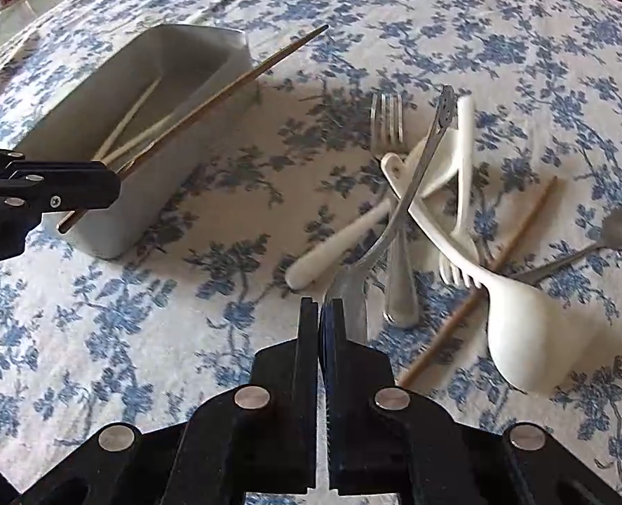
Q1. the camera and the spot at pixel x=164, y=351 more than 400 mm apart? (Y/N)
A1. N

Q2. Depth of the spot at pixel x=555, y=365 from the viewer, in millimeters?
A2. 200 mm

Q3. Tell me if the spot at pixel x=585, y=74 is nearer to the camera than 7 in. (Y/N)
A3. N

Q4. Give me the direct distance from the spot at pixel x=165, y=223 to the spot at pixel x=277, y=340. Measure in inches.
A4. 4.6 in

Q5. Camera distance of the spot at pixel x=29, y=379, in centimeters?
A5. 22.5 cm

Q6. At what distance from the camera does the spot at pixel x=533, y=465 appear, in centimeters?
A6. 6.1 cm

